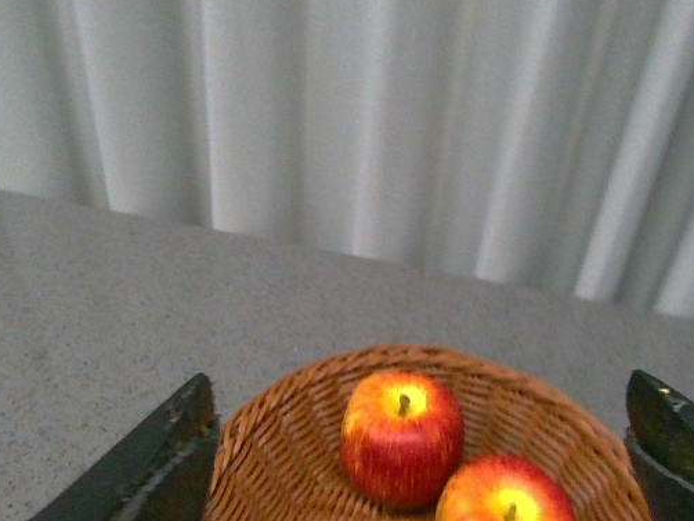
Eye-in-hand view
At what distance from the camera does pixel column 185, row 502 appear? 3.2 inches.
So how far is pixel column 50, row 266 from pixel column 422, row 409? 16.9 inches.
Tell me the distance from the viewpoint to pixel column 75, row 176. 27.6 inches.
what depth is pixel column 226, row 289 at 21.1 inches.
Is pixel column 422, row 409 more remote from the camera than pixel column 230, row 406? Nope.
